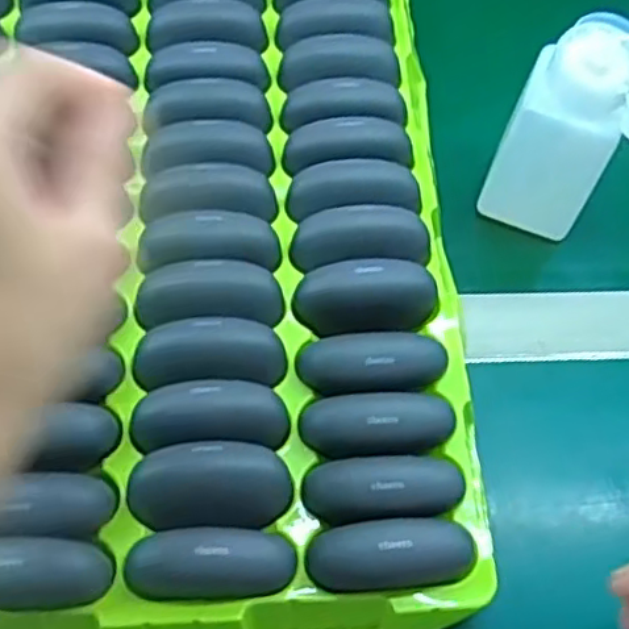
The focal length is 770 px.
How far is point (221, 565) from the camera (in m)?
0.297
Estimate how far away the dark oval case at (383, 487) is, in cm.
32.5
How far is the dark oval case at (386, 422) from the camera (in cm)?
33.8
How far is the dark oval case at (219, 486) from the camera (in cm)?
32.9
